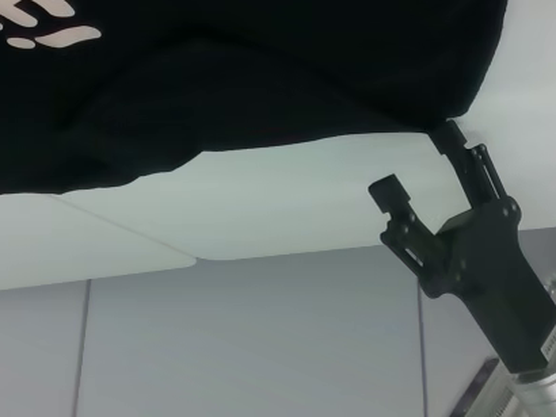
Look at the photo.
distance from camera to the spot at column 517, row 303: 18.1 in
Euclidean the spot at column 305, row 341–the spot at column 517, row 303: 18.5 in
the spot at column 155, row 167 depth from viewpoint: 22.5 in
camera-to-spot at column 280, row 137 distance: 21.0 in
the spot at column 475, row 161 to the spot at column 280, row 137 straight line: 4.9 in
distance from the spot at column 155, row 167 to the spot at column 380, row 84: 7.4 in
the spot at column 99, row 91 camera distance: 18.8 in
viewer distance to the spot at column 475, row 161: 19.7 in
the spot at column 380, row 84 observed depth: 18.1 in
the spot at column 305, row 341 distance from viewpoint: 35.8 in
